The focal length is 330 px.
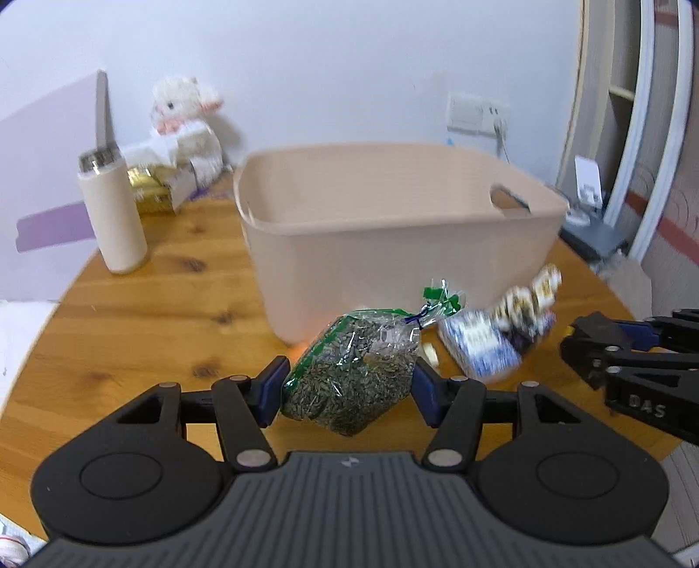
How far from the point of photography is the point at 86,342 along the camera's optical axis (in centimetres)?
24.7

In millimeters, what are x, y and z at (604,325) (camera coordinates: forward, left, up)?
(166, -168, -27)

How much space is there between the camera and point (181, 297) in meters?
0.311

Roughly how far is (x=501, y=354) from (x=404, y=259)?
0.115 m

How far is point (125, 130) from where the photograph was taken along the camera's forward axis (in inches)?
21.76

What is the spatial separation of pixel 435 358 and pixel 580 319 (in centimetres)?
12.1

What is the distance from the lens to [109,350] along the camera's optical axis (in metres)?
0.244

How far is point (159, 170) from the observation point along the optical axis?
1.504ft

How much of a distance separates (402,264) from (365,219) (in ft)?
0.686

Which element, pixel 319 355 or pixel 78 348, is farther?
pixel 78 348

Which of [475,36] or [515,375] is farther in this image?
[475,36]

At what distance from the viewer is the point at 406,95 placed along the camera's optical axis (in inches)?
24.62

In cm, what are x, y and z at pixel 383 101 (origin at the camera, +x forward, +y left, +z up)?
(63.0, -7.2, 40.1)

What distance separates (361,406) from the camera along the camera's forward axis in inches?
4.94

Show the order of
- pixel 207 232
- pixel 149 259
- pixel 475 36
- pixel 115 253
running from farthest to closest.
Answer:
pixel 475 36, pixel 207 232, pixel 149 259, pixel 115 253

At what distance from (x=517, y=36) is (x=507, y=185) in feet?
1.847

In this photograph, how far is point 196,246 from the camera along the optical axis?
39.1cm

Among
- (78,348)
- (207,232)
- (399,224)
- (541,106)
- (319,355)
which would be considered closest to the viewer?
(319,355)

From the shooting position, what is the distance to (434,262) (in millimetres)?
223

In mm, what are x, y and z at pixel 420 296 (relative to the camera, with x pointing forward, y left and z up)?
(243, -53, -8)

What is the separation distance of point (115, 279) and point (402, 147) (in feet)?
1.292

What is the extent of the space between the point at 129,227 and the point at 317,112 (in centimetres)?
46.9

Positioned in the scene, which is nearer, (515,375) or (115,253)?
(515,375)
